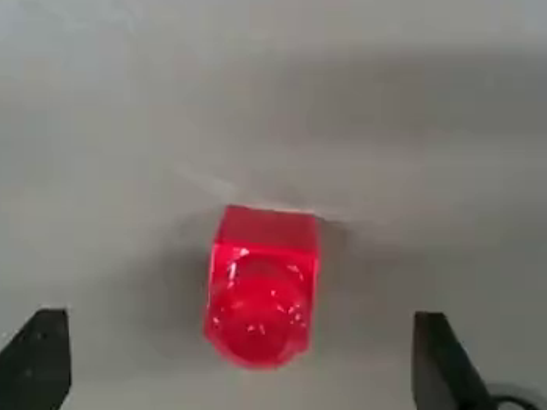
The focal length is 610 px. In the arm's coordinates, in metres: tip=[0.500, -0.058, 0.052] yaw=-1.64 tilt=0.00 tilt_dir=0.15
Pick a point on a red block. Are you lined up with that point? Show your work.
Red block: at (264, 284)
Going straight down, the gripper lands at: (246, 315)
Offset right in the picture ≈ 0.005 m
Offset up in the picture ≈ 0.007 m
Picture right, in the arm's axes = (cos(yaw), sin(yaw)) = (cos(-1.64), sin(-1.64)) = (-0.069, -0.998)
Picture up, in the arm's axes = (-sin(yaw), cos(yaw)) = (0.998, -0.069)
Move = offset right * picture right + offset up * picture up = 0.005 * (-0.069, -0.998) + 0.007 * (0.998, -0.069) = (0.007, -0.005) m
Goal = tip + move = (0.500, -0.058) + (0.007, -0.005) = (0.507, -0.063) m
Length of the move = sqrt(0.007^2 + (-0.005)^2) = 0.009 m
Lined up (within 0.02 m)? 0.009 < 0.02, so yes
